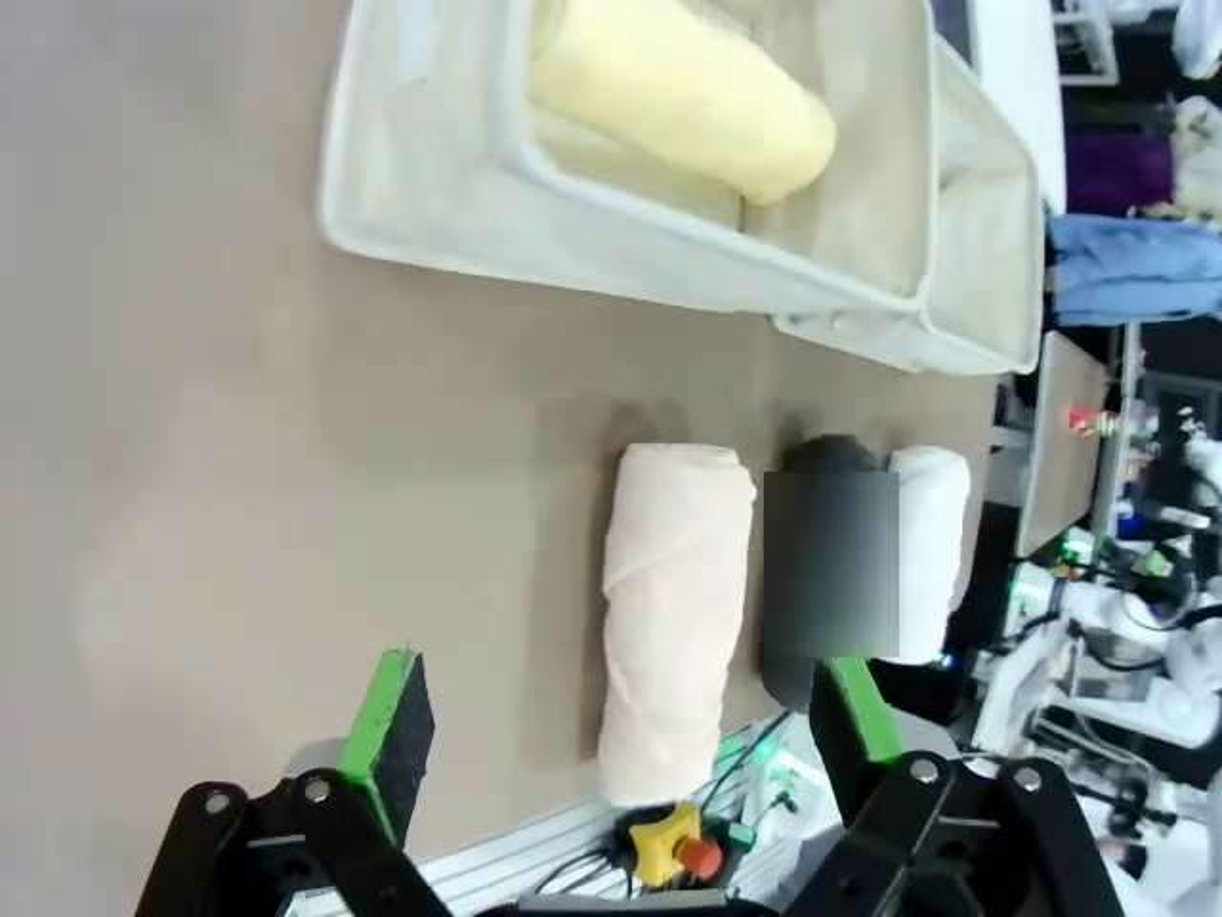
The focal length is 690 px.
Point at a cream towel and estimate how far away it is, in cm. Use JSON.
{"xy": [680, 516], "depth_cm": 35.4}
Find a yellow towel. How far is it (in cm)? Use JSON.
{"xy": [646, 71], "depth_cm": 27.4}
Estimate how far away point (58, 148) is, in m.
0.179
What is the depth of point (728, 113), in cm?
31.6
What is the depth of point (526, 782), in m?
0.388
